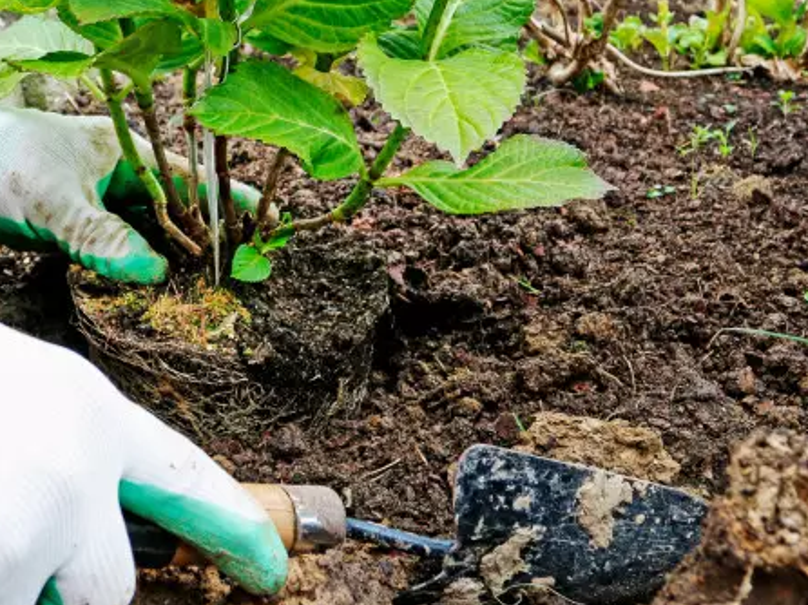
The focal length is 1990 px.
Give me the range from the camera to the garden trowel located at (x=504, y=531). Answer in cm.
The depth is 70.3 cm.
